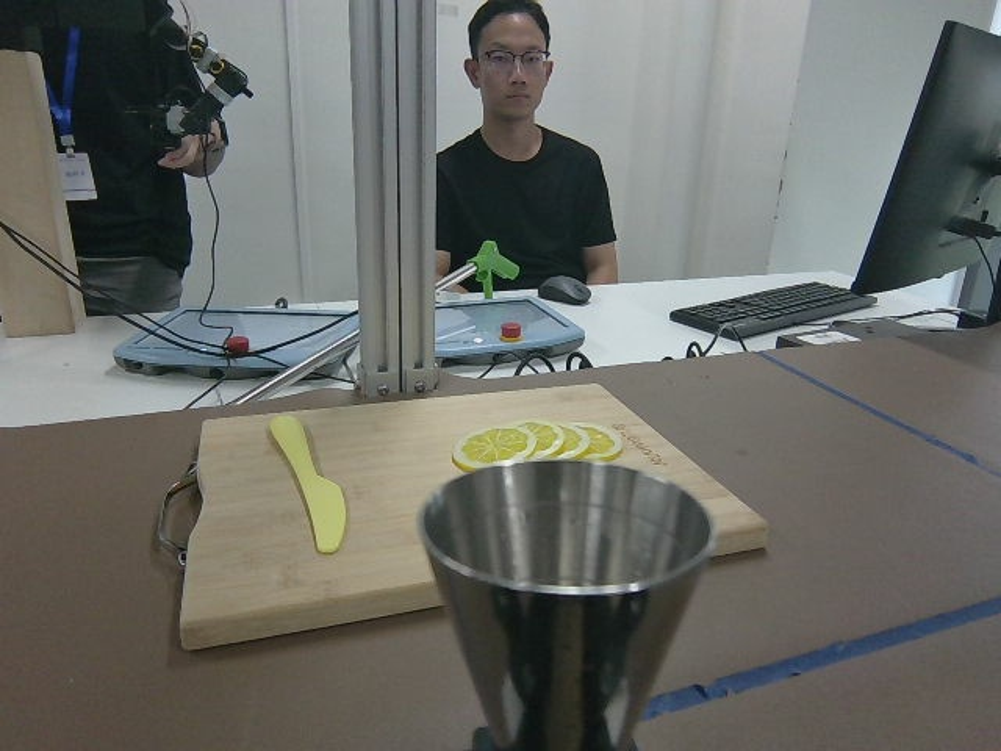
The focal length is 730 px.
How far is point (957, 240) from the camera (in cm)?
104.7
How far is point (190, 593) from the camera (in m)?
0.36
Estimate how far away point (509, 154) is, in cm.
168.1
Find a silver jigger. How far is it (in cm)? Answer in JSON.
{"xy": [568, 564], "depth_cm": 14.4}
